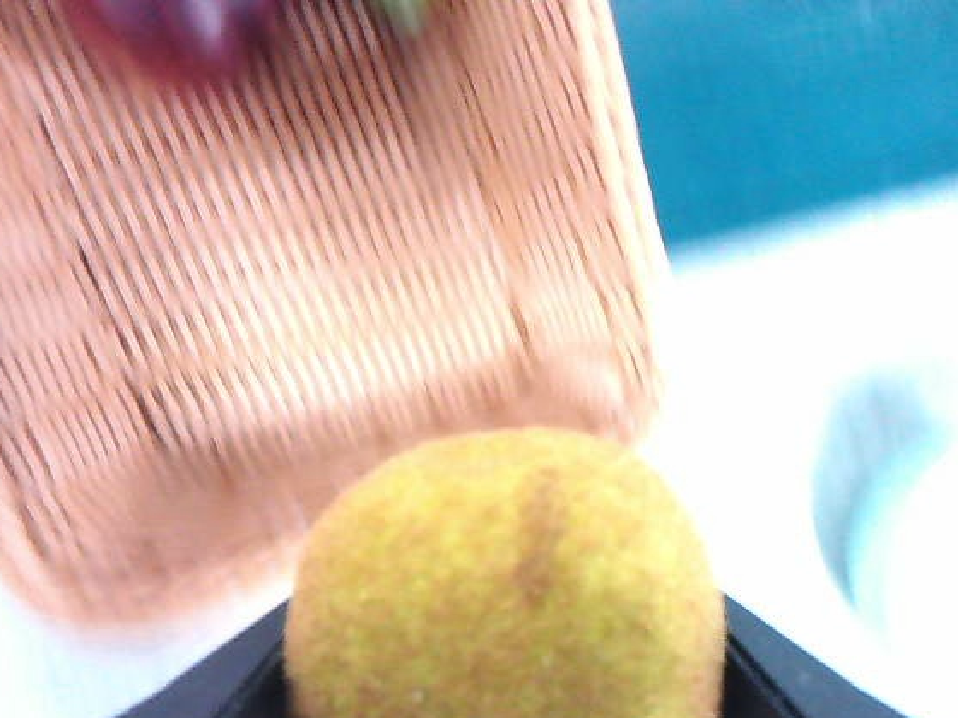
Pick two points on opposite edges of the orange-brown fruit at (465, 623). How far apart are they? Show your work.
Actual size ≈ 5.1 cm
Opposite edges: (286, 623), (724, 623)
Size in the image = 724 - 286 = 438 px
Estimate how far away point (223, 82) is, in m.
0.224
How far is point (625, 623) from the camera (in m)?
0.081
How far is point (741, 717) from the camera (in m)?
0.094
